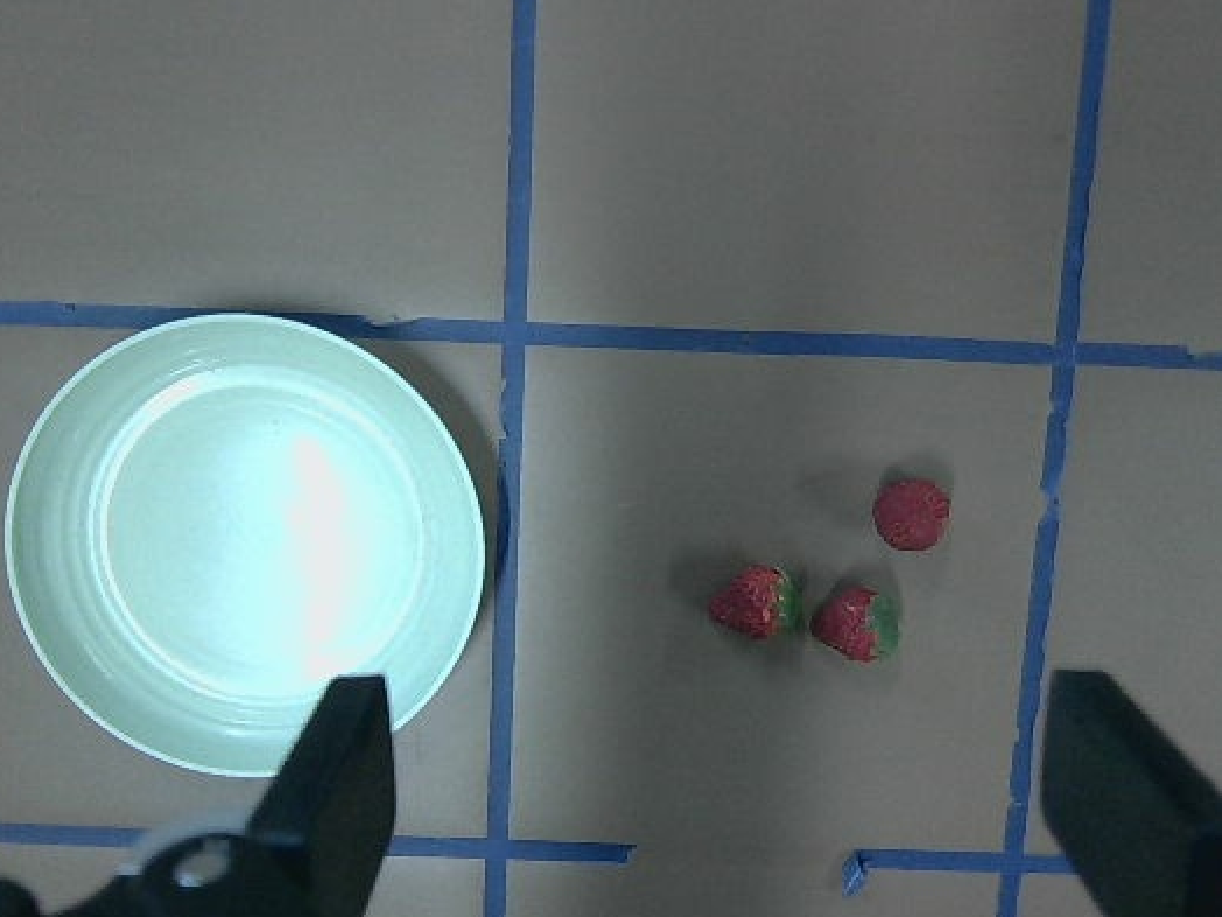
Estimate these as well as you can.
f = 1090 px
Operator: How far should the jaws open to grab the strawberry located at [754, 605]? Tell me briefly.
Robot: Roughly 30 millimetres.
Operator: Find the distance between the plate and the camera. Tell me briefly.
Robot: That's 466 millimetres.
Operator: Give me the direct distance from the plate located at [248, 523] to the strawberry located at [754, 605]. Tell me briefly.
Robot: Around 217 millimetres, point to point.
